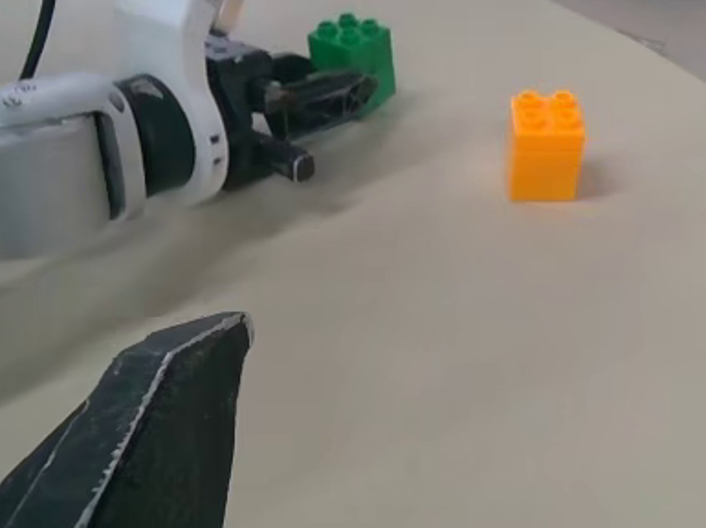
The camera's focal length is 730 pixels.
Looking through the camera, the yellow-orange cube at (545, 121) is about 13 in away.
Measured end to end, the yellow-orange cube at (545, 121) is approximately 2 in.
